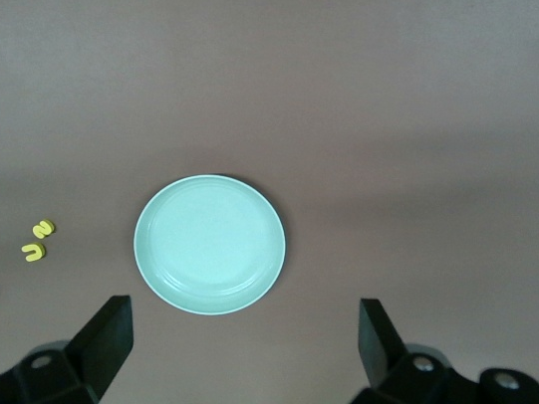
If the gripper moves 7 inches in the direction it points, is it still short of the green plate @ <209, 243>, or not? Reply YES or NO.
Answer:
YES.
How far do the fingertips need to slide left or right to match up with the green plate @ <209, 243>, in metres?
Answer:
0.075 metres to the left.
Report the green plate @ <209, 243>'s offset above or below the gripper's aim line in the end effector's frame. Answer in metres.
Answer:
0.088 metres down.
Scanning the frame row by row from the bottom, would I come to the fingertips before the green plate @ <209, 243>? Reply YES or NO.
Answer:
YES.
